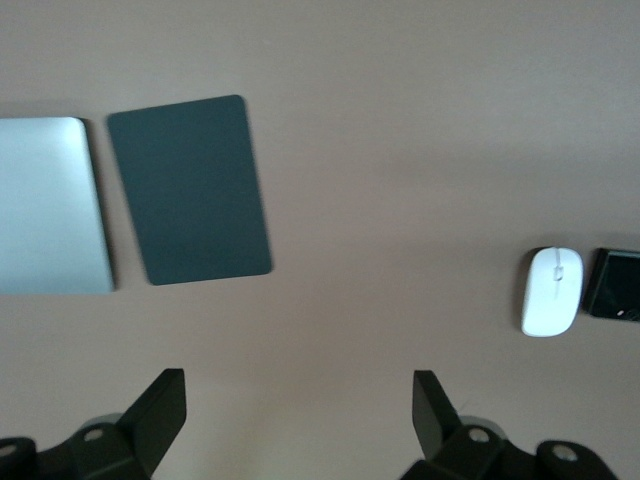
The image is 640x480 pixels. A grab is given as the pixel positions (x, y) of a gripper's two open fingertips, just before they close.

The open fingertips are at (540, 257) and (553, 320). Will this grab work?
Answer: No

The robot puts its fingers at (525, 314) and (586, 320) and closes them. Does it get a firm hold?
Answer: No

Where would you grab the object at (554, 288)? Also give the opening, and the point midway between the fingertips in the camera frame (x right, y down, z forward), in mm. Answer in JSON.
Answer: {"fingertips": [[510, 296], [581, 294]], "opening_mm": 85, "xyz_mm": [268, 62, 463]}

